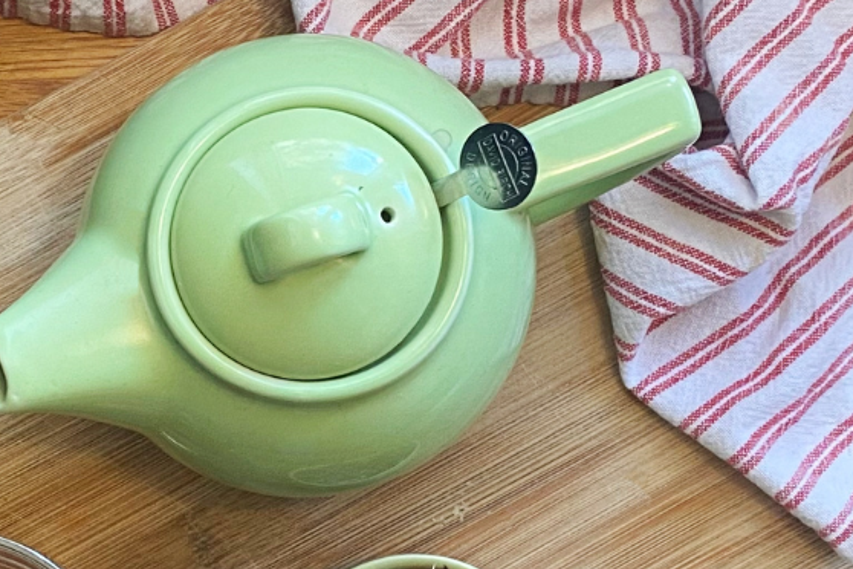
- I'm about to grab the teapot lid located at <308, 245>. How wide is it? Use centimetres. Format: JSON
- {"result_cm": 6.5}
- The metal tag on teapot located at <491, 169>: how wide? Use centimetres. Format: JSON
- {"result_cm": 2.0}
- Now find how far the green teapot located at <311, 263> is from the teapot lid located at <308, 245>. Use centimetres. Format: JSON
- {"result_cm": 0.6}
